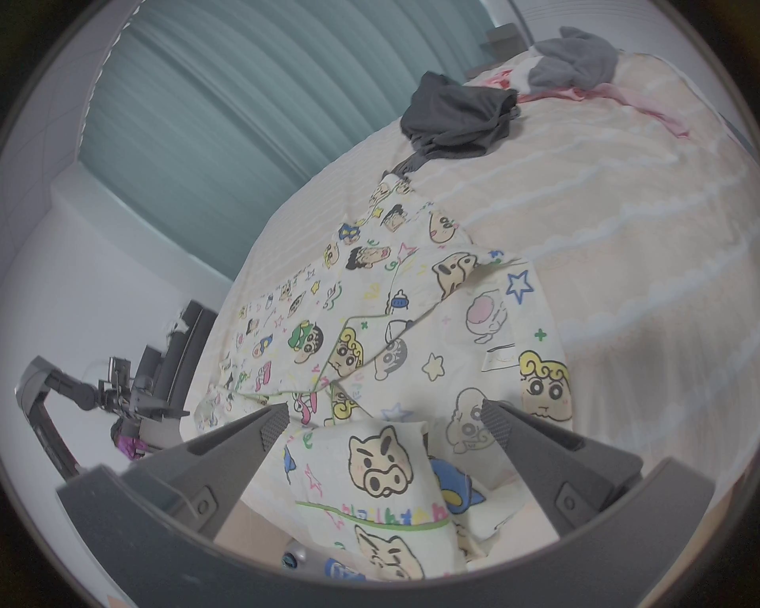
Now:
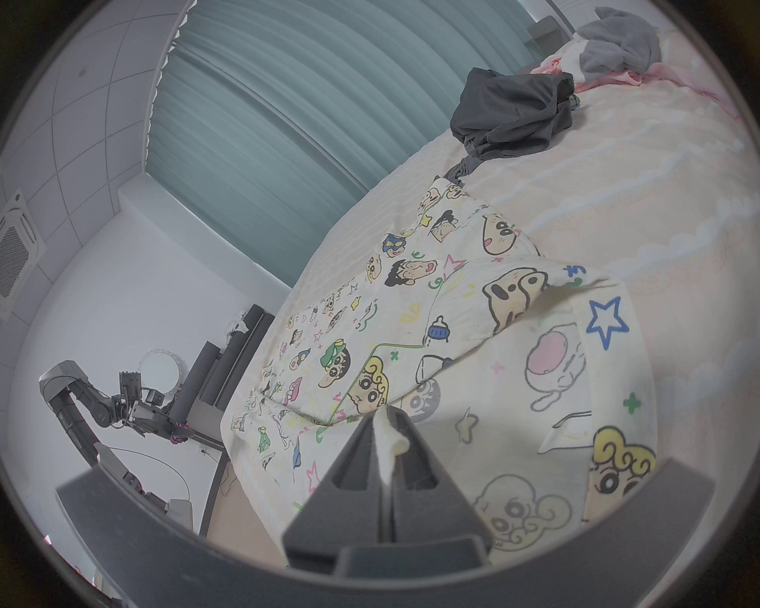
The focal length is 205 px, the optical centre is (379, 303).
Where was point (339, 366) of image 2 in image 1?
[312, 342]
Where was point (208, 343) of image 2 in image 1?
[148, 348]
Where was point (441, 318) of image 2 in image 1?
[401, 292]
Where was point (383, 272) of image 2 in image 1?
[342, 258]
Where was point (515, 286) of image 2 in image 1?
[455, 265]
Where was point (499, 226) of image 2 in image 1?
[442, 220]
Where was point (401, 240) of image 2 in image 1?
[355, 229]
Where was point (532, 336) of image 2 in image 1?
[469, 298]
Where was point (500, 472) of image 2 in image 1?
[460, 390]
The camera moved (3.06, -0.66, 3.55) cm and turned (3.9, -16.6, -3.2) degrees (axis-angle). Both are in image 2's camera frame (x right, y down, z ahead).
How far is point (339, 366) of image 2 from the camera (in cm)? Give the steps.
Match in image 1: (312, 342)
Lens distortion: small
Corrected for the turn = (312, 342) rotated by (-3.9, 16.6, 3.2) degrees = (371, 352)
Parallax in x = 371 − 339 = 32 px
Pixels from centre = 371 − 379 = -8 px
Depth = (focal length × move right − pixels from centre × move ahead) / parallax = (205 × 3.06 − (-8) × 3.55) / 32 = (627.3 − (-28.4)) / 32 = 655.7 / 32 = 20.5 cm
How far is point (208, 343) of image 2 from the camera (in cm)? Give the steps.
Match in image 1: (148, 348)
Lens distortion: too large to triangulate
Depth ≈ 168.1 cm
